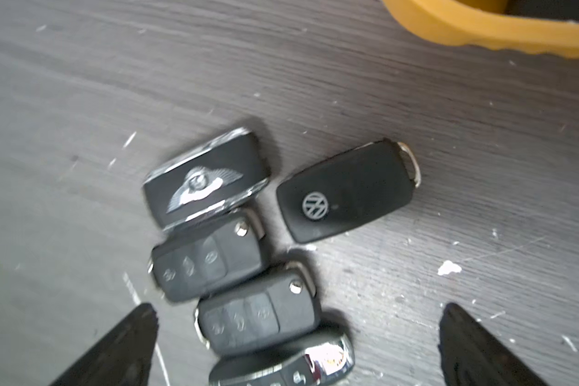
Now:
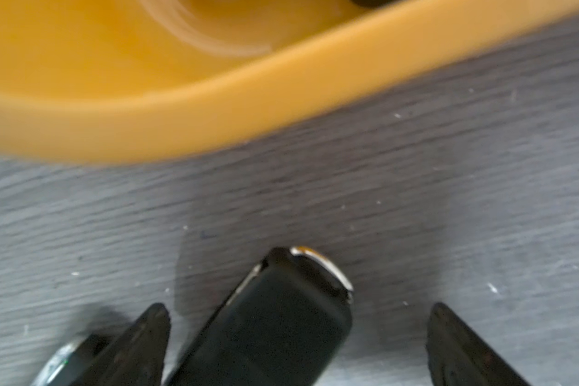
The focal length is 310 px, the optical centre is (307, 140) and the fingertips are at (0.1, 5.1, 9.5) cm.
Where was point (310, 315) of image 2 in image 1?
[395, 179]
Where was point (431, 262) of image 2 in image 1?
[466, 198]
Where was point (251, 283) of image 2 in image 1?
[368, 147]
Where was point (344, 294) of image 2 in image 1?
[414, 184]
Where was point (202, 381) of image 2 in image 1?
[317, 182]
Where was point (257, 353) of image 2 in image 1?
[357, 183]
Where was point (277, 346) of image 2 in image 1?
[369, 185]
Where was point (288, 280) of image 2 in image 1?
[390, 155]
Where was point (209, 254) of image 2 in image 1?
[340, 124]
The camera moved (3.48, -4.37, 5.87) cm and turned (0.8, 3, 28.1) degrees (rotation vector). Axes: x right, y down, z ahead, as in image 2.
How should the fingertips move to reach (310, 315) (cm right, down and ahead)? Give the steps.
Same point in image 1: (395, 179)
Lens distortion: small
Corrected for the turn = (395, 179) rotated by (-0.8, -3, -28.1) degrees = (387, 141)
Shift in y = 141 - 315 = -174 px
Pixels from centre = 141 - 140 = 1 px
Depth = (focal length * move down - pixels from centre * move ahead) / shift = (310 * (-4.37) - 1 * 5.87) / (-174) = (-1354.7 - 5.87) / (-174) = -1360.57 / (-174) = 7.8 cm
Right of the camera ~ 0.1 cm
Down from the camera ~ 4.1 cm
Offset = (right, down, depth) - fingertips = (0.1, 4.1, 7.8) - (0.1, 5.1, 9.5) = (0.0, -1.0, -1.7) cm
If I closed now, would that point be between the fingertips? maybe
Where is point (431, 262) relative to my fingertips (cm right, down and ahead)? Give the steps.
Same point in image 1: (466, 198)
Lens distortion: small
Corrected for the turn = (466, 198) rotated by (-0.8, -3, -28.1) degrees = (456, 125)
Shift in y = 125 - 262 = -137 px
Pixels from centre = 125 - 140 = -15 px
Depth = (focal length * move down - pixels from centre * move ahead) / shift = (310 * (-4.37) - (-15) * 5.87) / (-137) = (-1354.7 - (-88.05)) / (-137) = -1266.65 / (-137) = 9.2 cm
Right of the camera ~ 3.7 cm
Down from the camera ~ 3.4 cm
Offset = (right, down, depth) - fingertips = (3.7, 3.4, 9.2) - (0.1, 5.1, 9.5) = (3.6, -1.7, -0.3) cm
If I closed now, would that point be between the fingertips? maybe
